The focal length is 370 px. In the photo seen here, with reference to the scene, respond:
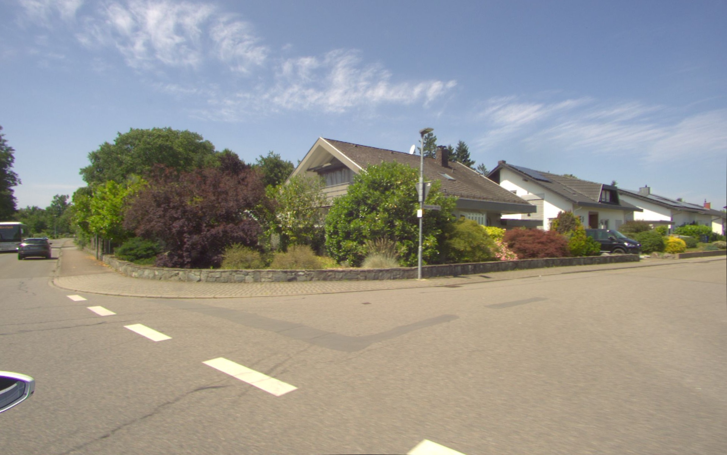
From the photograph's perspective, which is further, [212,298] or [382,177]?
[382,177]

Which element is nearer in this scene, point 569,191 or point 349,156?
point 349,156

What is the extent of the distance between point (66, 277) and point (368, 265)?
38.6 feet

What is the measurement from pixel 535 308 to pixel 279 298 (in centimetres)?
608

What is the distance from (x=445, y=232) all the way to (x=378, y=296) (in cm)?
717

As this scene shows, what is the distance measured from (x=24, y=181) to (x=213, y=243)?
61.3m

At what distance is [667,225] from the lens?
1625 inches

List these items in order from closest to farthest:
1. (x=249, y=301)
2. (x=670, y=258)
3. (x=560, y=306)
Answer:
(x=560, y=306), (x=249, y=301), (x=670, y=258)

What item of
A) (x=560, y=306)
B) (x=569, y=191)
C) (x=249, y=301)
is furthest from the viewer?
(x=569, y=191)

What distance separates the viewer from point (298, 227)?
791 inches

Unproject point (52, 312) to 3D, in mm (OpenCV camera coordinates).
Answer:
(-6469, 1547, 7718)

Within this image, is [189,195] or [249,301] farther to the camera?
[189,195]

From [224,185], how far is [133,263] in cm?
523

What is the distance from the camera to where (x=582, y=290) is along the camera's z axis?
34.4 feet

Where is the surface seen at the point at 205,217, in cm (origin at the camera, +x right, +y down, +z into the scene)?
(-653, -66, 1531)

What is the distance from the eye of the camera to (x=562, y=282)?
1271 centimetres

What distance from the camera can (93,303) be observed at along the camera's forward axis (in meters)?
8.86

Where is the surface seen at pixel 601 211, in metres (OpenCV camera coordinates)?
(23.03, -2.20, 36.09)

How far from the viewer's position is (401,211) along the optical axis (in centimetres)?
1739

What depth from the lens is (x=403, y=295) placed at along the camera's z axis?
31.9 feet

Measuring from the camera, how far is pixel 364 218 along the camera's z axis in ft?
55.3

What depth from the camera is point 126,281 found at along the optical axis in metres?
12.9

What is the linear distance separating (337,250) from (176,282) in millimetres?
7058
